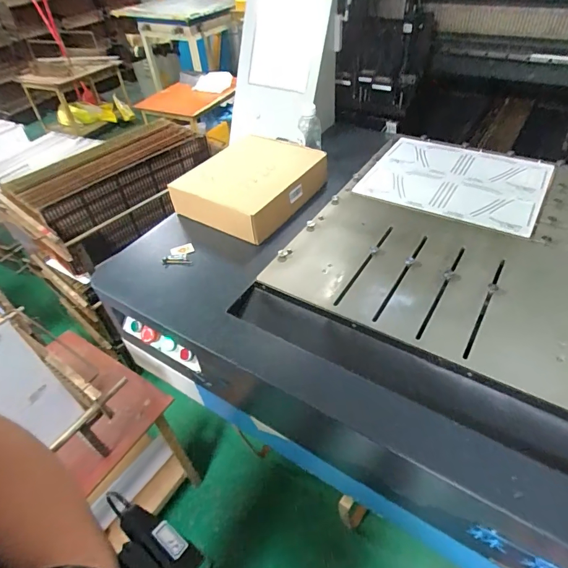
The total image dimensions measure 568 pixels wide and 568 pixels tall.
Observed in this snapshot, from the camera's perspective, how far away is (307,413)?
640 millimetres

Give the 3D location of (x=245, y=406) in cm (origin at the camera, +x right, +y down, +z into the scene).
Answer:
(-7.6, 24.5, 78.8)

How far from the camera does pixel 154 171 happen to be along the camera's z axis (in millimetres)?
1351

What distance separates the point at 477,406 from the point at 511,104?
1.511 metres

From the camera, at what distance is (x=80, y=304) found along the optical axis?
1292 millimetres

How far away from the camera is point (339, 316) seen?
736mm

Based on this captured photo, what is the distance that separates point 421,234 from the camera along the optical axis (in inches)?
34.27

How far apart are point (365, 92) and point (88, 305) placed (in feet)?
3.775

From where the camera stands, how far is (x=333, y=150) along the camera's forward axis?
1180mm

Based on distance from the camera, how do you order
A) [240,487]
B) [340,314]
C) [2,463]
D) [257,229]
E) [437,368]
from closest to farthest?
1. [2,463]
2. [437,368]
3. [340,314]
4. [257,229]
5. [240,487]

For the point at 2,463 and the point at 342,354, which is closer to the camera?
the point at 2,463

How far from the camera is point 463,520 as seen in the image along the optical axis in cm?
56.7

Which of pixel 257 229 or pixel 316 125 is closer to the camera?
pixel 257 229

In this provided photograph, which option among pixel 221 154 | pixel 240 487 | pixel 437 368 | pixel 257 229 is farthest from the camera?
pixel 240 487

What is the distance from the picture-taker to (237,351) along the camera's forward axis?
2.319 feet

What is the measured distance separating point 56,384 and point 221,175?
1.983 feet

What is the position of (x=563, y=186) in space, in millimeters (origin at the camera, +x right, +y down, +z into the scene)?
(665, -232, 941)

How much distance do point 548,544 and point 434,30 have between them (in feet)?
4.261

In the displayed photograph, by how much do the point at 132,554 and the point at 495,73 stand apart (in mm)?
1529

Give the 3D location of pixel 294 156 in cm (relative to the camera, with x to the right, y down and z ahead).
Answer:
(2.8, -33.0, 102.6)

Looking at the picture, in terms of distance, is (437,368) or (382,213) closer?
(437,368)

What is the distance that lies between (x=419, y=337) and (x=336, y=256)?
254mm

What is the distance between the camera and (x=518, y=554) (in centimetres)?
54.3
